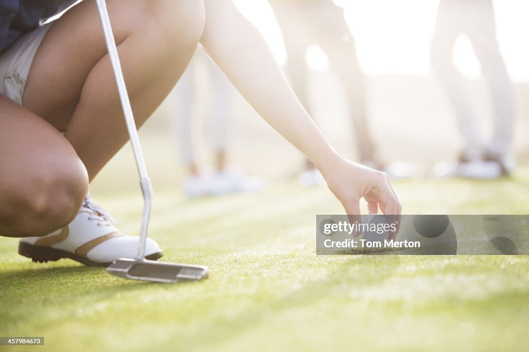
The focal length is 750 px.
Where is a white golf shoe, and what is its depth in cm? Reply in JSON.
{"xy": [87, 241], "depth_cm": 116.5}
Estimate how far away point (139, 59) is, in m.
1.163
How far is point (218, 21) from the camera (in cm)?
112.2
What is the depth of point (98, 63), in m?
1.182
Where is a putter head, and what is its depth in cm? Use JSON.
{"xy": [157, 270], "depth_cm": 98.6}
